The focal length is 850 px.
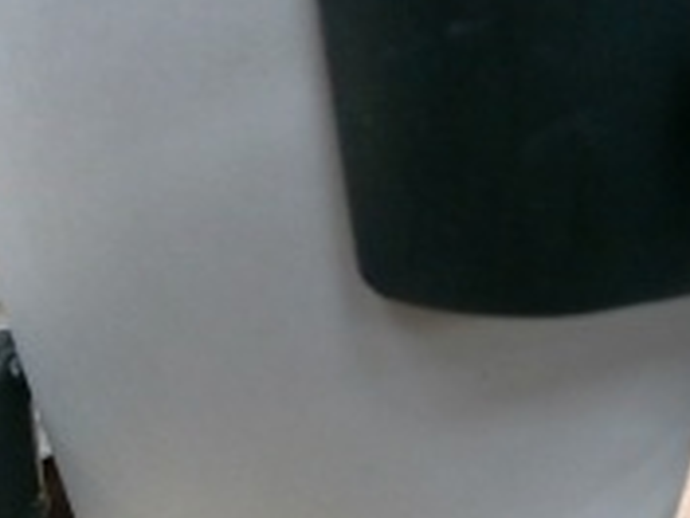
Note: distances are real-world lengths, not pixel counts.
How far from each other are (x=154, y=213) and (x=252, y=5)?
15 mm

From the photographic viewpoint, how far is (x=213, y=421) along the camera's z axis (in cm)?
6.3

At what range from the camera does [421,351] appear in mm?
58

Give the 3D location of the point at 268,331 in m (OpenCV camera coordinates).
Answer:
(-0.005, 0.005, 0.058)

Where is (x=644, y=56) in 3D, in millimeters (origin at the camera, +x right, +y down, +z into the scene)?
(11, -8, 33)

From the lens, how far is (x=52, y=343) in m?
0.067

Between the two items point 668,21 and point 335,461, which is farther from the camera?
point 335,461

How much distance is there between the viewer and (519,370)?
6.0 cm

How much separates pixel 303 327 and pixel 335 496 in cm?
1.6

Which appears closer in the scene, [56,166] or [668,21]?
[668,21]

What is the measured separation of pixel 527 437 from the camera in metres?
0.065

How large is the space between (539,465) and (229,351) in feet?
0.087

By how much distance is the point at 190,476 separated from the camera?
0.067 metres

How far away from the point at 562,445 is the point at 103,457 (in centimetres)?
3.8

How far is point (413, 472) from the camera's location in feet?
0.211

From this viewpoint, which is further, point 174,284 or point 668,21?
point 174,284

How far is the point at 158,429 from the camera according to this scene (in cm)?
6.5

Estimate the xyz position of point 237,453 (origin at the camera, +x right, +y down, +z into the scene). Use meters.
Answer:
(-0.008, 0.015, 0.064)

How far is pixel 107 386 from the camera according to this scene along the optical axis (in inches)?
2.58
